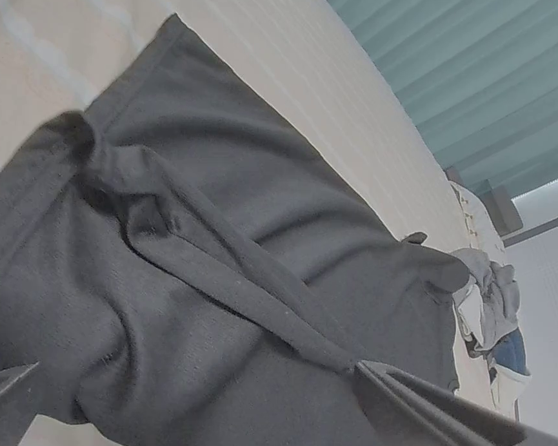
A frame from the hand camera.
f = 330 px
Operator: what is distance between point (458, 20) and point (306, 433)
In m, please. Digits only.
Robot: 1.736
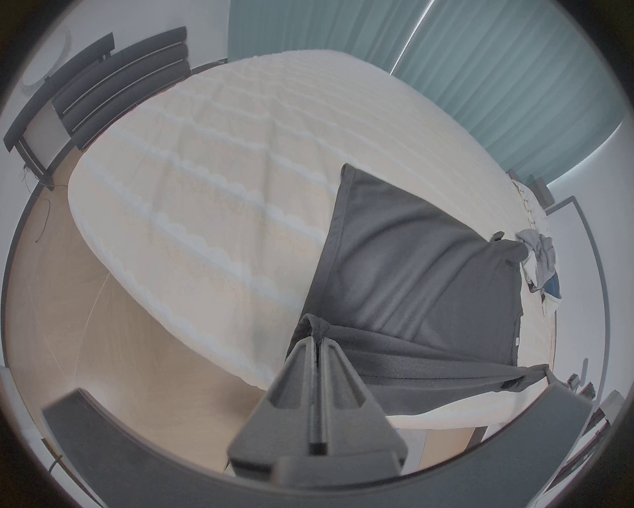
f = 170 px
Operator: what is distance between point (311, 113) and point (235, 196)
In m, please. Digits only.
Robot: 0.245
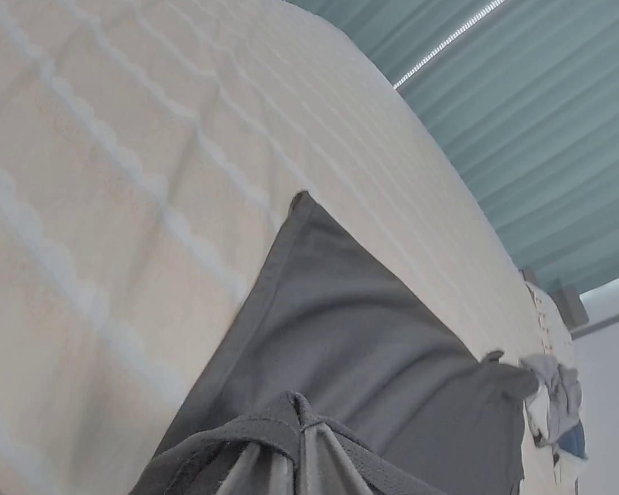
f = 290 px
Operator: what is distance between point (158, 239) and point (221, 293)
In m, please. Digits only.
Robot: 0.052
